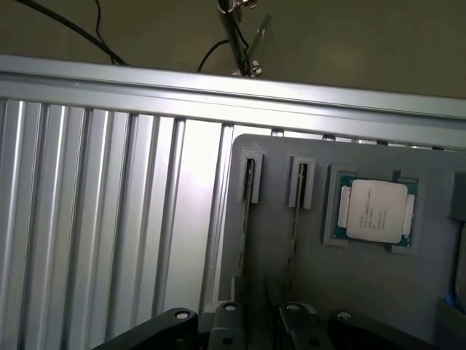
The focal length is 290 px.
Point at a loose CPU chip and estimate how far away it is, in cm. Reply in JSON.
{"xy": [378, 211], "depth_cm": 19.7}
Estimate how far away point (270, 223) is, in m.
0.22
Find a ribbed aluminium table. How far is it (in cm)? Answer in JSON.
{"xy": [110, 219], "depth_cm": 24.2}
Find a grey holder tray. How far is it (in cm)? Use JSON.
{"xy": [364, 292], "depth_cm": 21.2}
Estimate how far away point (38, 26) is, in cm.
115.9
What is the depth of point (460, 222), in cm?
20.2
